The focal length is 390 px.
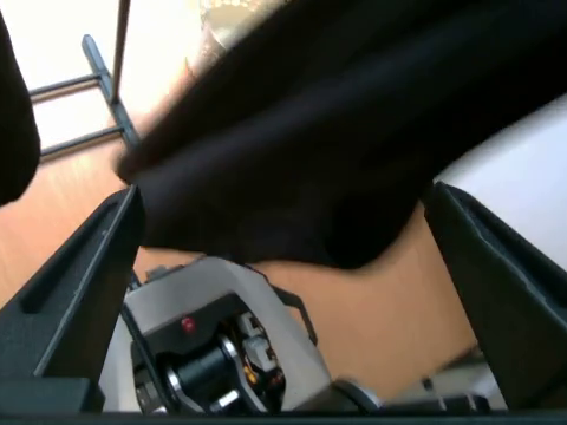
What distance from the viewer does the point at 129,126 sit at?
1121 mm

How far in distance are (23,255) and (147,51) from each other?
2.376ft

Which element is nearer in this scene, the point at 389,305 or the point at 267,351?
the point at 267,351

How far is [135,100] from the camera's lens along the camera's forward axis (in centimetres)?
116.9

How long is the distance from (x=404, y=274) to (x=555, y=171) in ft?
2.03

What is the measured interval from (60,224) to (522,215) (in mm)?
1468

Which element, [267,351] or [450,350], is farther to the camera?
[450,350]

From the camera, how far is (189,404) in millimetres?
887

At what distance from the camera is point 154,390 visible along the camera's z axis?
35.13 inches

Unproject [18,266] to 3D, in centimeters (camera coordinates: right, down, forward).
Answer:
(-72.3, 14.7, 99.6)

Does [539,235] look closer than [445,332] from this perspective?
Yes

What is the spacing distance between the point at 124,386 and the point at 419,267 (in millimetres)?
1200

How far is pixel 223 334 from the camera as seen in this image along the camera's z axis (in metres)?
1.02

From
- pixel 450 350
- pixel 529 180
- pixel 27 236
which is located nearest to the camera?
pixel 27 236

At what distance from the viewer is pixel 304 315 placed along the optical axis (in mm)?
1103

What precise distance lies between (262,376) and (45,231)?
730mm

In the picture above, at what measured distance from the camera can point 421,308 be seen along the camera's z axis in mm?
1584

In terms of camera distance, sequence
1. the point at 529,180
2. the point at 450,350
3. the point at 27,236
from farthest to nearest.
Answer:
the point at 450,350 > the point at 529,180 > the point at 27,236

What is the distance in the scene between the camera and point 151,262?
1154 millimetres

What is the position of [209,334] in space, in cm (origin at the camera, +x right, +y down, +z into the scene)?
(-18.3, 30.2, 93.6)

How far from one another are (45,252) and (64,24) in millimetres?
679

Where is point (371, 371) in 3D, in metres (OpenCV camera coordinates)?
(0.326, 0.593, 1.445)

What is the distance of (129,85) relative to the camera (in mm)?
1167
